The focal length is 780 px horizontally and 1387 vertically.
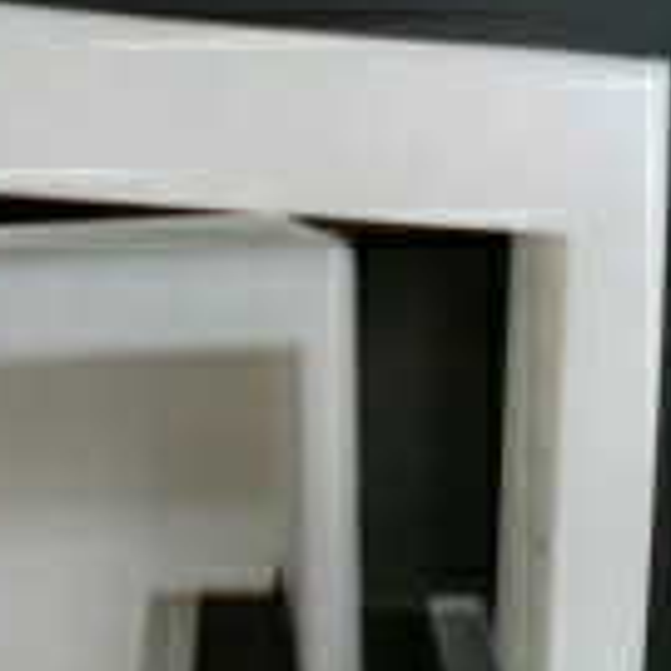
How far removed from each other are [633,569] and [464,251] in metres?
0.05

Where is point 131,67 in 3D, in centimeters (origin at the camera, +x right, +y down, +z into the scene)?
(-3.8, -2.9, 14.4)

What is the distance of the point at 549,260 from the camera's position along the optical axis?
0.555 ft

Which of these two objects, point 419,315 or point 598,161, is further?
point 419,315

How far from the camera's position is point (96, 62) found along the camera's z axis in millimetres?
143

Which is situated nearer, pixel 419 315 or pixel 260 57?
pixel 260 57

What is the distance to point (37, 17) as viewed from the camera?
0.14 m

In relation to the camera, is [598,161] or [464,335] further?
[464,335]

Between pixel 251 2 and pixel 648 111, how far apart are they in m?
0.08

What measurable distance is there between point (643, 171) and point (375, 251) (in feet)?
0.19

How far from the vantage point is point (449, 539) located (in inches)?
7.67

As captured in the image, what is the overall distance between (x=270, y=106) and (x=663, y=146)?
0.256 ft

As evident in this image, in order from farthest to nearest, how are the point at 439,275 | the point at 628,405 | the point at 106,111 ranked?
the point at 439,275 > the point at 628,405 > the point at 106,111

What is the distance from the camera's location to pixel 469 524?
195mm

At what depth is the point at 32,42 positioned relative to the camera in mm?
141

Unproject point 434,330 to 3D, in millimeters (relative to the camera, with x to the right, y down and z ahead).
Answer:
(23, -1, 189)

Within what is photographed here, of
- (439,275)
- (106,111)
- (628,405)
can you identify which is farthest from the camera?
(439,275)

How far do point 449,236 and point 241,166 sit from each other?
0.193 ft

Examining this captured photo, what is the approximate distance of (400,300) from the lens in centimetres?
18.7

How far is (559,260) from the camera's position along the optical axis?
0.538 feet

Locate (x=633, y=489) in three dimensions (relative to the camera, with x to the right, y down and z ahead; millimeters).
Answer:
(59, 17, 166)

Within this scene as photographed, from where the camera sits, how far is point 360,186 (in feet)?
0.50
